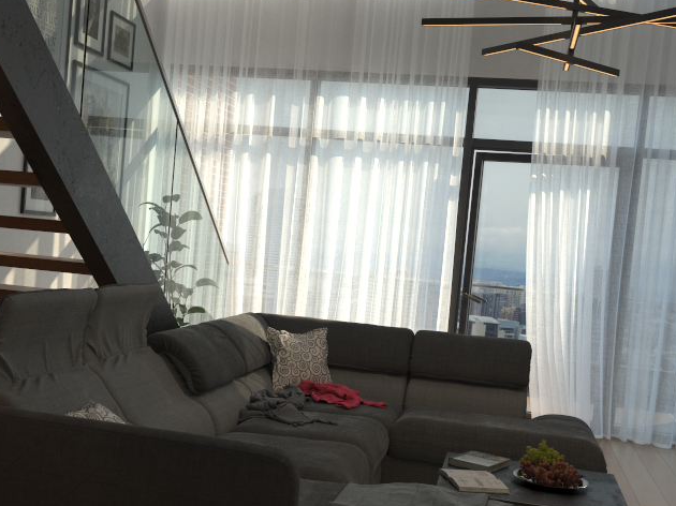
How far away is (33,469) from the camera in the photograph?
2.65 m

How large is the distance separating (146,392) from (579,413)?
149 inches

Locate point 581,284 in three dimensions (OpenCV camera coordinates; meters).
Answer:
(1.66, 0.22, 6.64)

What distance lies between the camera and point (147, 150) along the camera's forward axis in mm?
4285

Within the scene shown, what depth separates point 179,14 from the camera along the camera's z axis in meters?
7.20

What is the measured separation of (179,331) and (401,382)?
4.94 feet

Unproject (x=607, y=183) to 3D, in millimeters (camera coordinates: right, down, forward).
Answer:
(1835, -468, 6650)

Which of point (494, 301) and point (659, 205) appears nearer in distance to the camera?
point (659, 205)

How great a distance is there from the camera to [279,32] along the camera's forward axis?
7.20 metres

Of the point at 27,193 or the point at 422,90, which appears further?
the point at 422,90

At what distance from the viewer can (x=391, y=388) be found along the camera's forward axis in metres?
5.22

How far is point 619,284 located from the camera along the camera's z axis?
6672 millimetres

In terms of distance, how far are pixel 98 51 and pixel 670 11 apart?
2.09 meters

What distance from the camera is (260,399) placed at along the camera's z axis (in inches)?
178

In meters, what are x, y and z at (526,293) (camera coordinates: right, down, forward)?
(1.30, 0.28, 6.67)

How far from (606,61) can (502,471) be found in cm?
367

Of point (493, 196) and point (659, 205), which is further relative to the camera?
point (493, 196)

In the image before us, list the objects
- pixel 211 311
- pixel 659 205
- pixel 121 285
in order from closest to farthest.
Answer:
pixel 121 285, pixel 211 311, pixel 659 205

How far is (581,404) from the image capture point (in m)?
6.59

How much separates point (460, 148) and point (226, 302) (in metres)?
2.06

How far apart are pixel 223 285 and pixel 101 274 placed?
1727 millimetres

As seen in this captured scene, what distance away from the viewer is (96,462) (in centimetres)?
262

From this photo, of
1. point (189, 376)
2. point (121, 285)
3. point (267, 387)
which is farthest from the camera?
point (267, 387)
